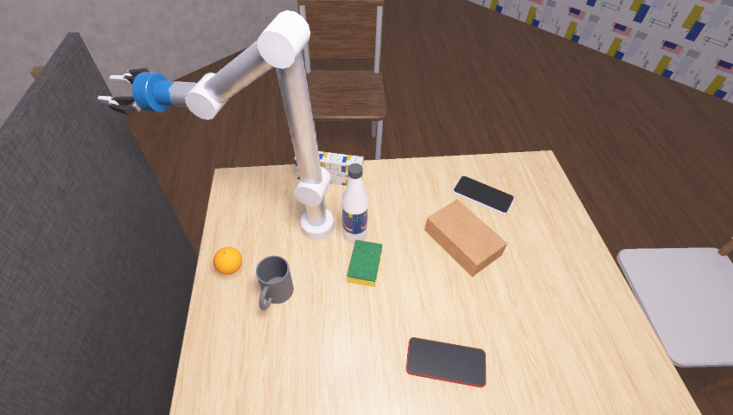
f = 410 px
> So how far away from us is the box at [465, 237] in this picture? (Unit: inches) Digits only.
38.1
> So how far away from us is the phone at [446, 362] in this picture? (Unit: inches) Digits only.
32.5
> So how far away from us is the bottle at [354, 206] in this picture? (Unit: inches) Digits only.
35.6
> So how far away from us is the spot at [642, 182] in this picture? (Unit: inches) Digits only.
96.1
